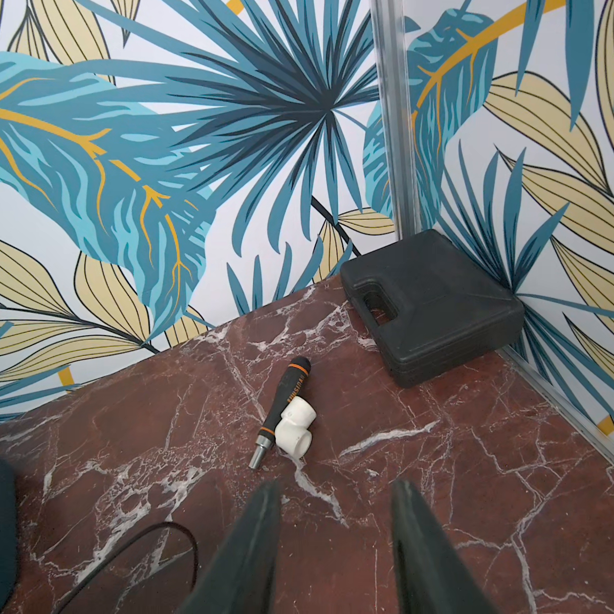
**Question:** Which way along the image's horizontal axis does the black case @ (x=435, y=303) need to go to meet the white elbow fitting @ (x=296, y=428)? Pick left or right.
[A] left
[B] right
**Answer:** [A]

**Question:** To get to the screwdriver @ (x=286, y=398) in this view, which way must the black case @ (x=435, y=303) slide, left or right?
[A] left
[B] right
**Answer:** [A]

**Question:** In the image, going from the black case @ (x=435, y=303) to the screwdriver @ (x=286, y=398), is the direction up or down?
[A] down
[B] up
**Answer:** [A]

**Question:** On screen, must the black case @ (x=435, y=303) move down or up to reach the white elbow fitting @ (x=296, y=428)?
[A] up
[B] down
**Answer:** [B]

